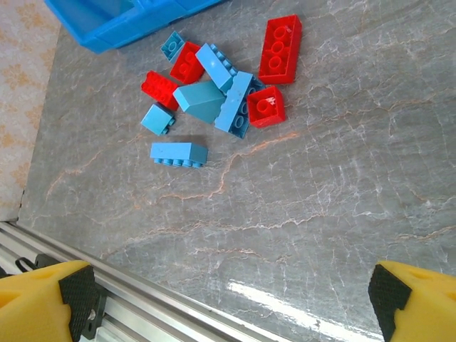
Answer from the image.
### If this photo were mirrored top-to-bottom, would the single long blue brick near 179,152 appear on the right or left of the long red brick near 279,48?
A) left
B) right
A

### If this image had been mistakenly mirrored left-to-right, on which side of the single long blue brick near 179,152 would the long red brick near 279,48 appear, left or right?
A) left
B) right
A

